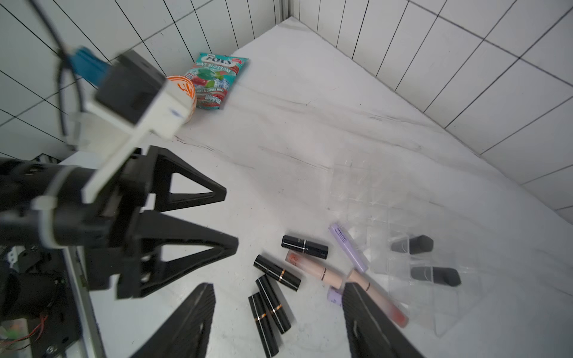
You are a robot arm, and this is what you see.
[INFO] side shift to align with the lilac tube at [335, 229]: 3.7 inches to the right
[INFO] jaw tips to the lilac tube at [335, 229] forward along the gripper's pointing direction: 8.1 inches
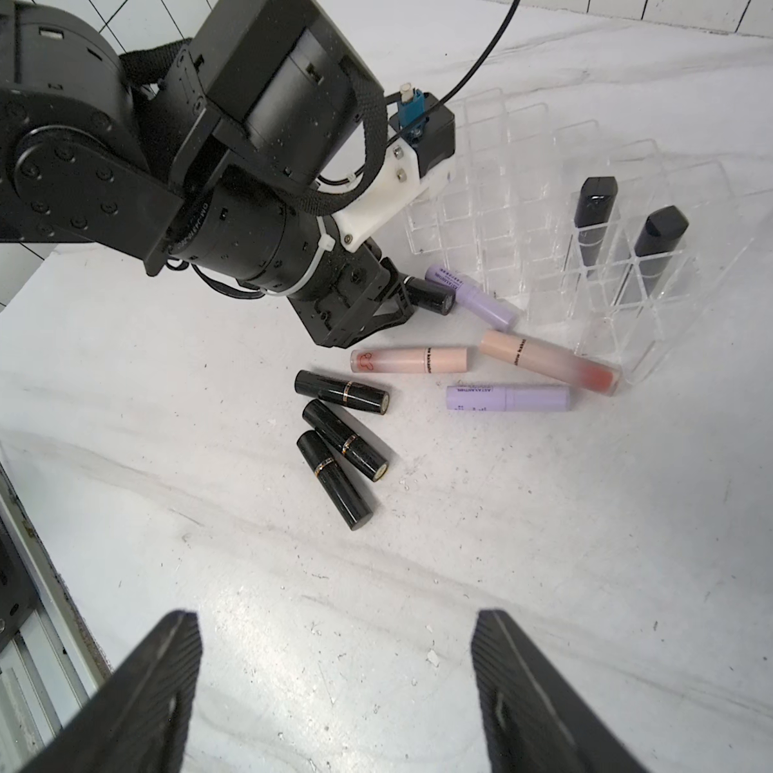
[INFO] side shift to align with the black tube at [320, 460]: 0.5 inches to the left
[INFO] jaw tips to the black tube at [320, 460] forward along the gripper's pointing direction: 8.3 inches
